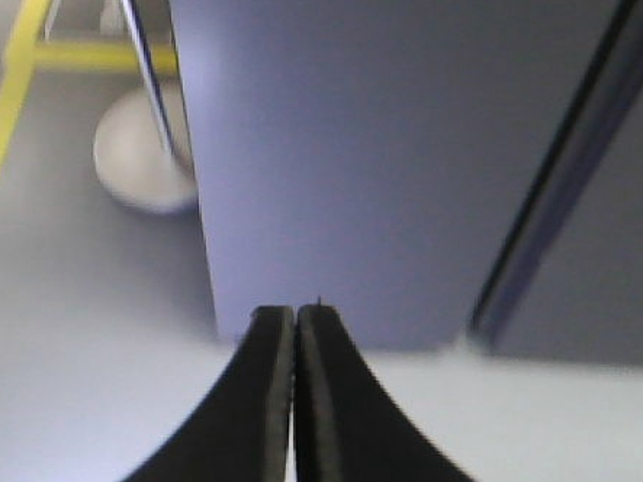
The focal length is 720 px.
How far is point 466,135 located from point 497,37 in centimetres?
12.9

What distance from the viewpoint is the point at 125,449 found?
3.549 feet

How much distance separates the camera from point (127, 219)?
4.202ft

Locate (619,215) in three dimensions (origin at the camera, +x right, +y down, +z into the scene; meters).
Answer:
(0.336, -0.029, 0.827)

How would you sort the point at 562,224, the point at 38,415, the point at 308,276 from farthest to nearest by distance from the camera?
the point at 38,415 → the point at 308,276 → the point at 562,224

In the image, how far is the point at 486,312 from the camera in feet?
3.56

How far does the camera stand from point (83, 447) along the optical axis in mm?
1081

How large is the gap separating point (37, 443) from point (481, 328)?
2.260 ft

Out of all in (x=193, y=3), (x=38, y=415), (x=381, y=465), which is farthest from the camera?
(x=38, y=415)

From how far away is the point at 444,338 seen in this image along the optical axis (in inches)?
43.37

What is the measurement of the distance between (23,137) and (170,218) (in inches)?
14.29

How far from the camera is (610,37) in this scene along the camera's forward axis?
637 mm

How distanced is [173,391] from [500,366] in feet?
1.69

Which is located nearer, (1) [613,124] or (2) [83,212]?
(1) [613,124]

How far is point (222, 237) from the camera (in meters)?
0.88

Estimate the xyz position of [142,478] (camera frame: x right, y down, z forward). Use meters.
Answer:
(-0.018, 0.023, 0.072)

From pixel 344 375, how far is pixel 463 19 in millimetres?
549

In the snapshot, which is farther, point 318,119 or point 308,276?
point 308,276

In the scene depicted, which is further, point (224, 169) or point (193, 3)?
point (224, 169)

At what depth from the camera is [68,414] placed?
110.6 cm

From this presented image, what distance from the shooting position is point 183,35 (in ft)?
1.98

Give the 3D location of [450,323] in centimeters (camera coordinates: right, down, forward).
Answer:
(18.6, 11.9, 105.8)

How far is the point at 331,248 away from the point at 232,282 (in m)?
0.16
